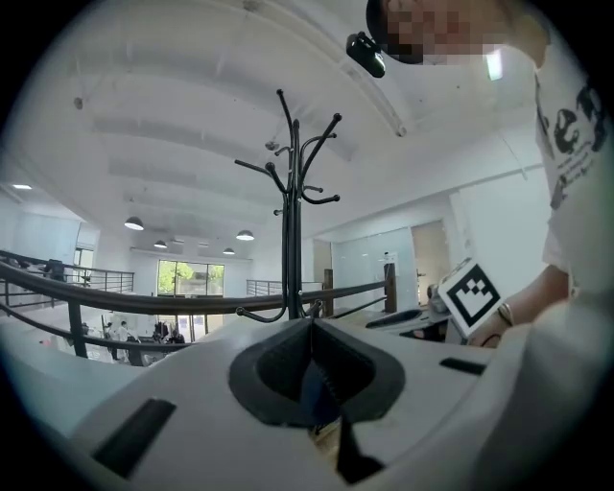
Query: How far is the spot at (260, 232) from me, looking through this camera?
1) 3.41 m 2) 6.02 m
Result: 2)
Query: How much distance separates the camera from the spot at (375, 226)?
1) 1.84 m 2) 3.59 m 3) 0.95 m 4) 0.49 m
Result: 2)
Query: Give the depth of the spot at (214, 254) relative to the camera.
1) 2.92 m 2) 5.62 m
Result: 2)
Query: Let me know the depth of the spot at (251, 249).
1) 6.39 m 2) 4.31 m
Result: 1)
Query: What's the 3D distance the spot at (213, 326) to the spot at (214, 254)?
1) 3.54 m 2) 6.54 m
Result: 1)
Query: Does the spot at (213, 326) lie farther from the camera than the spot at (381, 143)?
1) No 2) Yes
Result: 2)
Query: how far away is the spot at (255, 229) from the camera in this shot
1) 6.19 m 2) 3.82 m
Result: 1)
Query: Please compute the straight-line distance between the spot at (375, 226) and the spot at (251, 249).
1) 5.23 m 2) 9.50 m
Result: 1)
